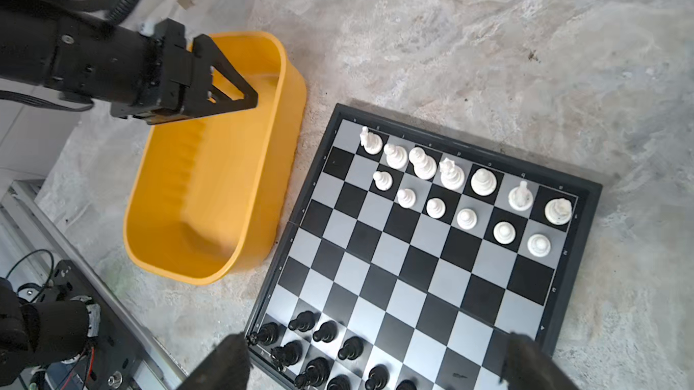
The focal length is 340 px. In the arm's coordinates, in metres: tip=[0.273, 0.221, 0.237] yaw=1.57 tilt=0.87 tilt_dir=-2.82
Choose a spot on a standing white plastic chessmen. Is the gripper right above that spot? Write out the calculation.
Standing white plastic chessmen: pixel (484, 181)
Where the gripper would land: (460, 310)
Offset right in the image: about 0.030 m
Offset up in the image: about 0.092 m
Image right, in the arm's axes = (cos(yaw), sin(yaw)) = (cos(1.57), sin(1.57)) = (0.001, 1.000)
Image up, in the arm's axes = (-sin(yaw), cos(yaw)) = (-1.000, 0.001)
Move = offset right * image right + offset up * image up = 0.030 * (0.001, 1.000) + 0.092 * (-1.000, 0.001) = (-0.092, 0.030) m
Goal = tip + move = (0.273, 0.221) + (-0.092, 0.030) = (0.181, 0.251) m
Distance to move = sqrt((-0.092)^2 + 0.030^2) = 0.097 m
Lined up (within 0.02 m)? 0.097 >= 0.02, so no
